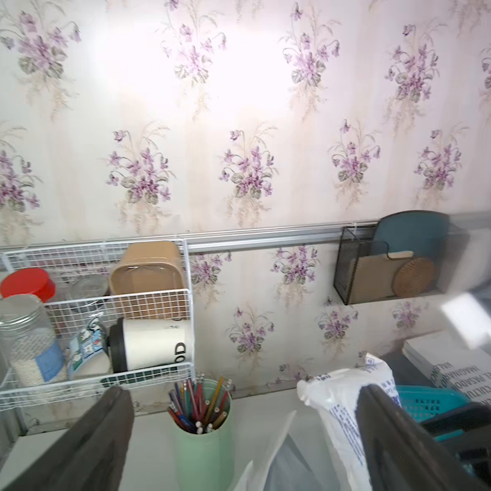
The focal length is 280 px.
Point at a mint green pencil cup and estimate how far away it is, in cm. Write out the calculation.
Position in the image: (203, 452)
Edges: (173, 446), (233, 442)
Size in the image = sqrt((233 - 173)**2 + (446 - 442)**2) = 60 px
Actual size ~ 10.1 cm
Distance from the camera = focal length * actual size / size in the image = 280 * 10.1 / 60 = 47.1 cm
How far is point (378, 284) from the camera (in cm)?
59.7
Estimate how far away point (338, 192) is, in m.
0.619
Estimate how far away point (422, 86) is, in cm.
57.9
